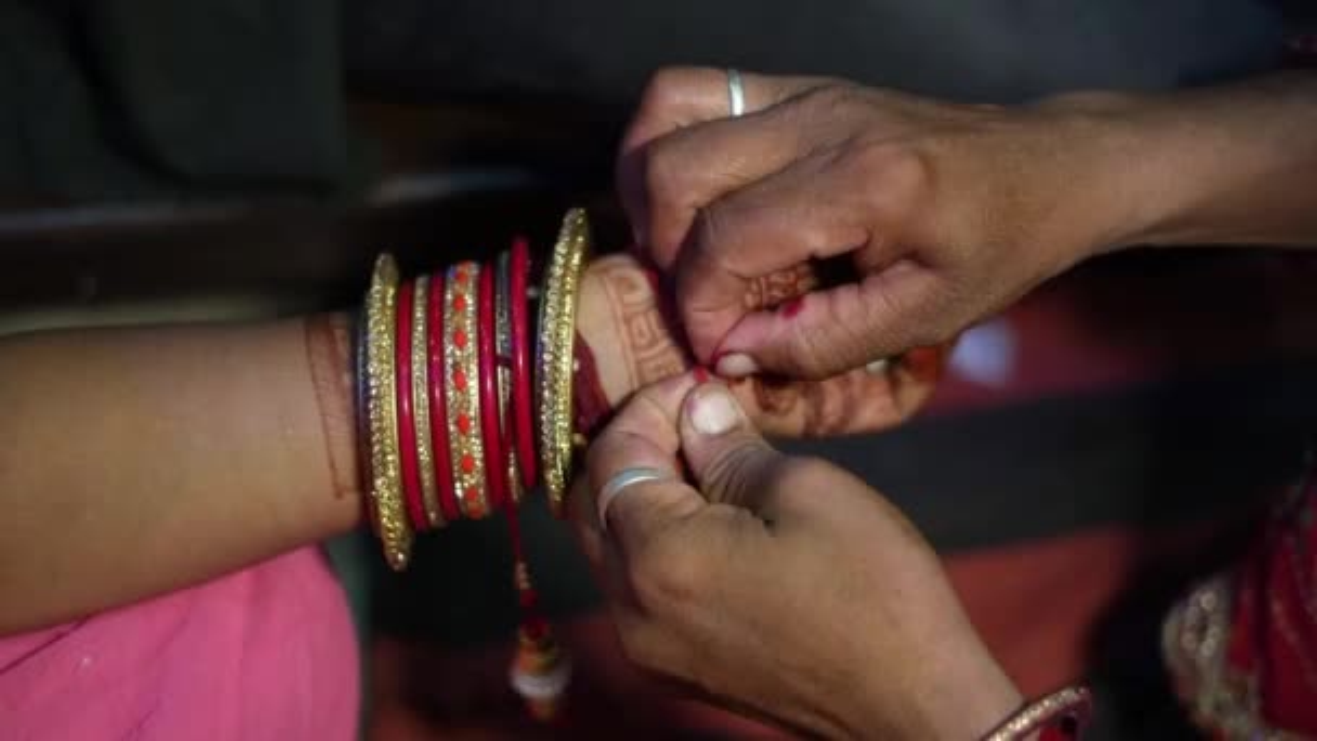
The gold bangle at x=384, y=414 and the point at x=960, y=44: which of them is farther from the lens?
the point at x=960, y=44
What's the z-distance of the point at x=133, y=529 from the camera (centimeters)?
39.9 cm
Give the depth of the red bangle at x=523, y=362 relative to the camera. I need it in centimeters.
40.4 cm
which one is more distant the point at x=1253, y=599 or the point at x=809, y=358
the point at x=1253, y=599
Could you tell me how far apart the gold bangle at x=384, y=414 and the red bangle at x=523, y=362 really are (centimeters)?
3.3 cm
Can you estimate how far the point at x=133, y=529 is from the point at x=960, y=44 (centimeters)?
27.9 cm
